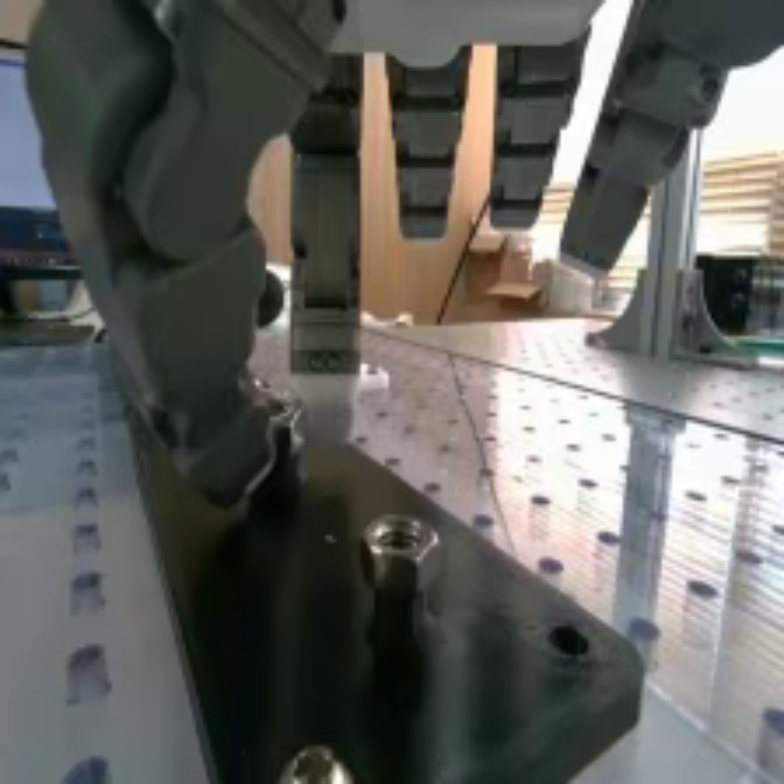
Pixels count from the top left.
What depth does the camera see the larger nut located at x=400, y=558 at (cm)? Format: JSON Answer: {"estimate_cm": 7.9}
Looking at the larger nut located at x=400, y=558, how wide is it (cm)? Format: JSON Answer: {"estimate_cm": 1.3}
